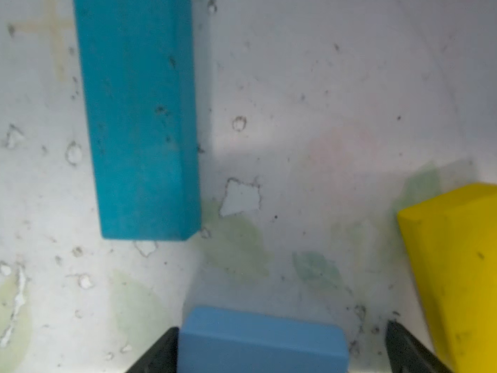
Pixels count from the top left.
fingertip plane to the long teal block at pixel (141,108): 1 centimetre
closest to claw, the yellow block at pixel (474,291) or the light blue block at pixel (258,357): the light blue block
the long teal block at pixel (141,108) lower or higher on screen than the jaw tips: higher
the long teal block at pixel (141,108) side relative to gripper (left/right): left
